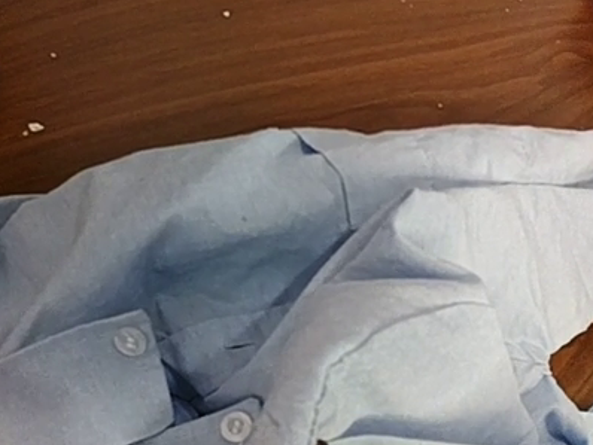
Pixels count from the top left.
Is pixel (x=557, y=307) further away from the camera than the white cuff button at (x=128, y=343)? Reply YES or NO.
YES
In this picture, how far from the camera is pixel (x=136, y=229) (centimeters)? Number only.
20.2
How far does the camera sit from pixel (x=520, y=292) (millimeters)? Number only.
254
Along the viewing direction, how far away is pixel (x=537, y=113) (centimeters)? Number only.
35.5
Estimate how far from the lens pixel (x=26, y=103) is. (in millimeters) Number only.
243
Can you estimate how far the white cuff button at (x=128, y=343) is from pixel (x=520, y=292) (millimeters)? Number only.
200
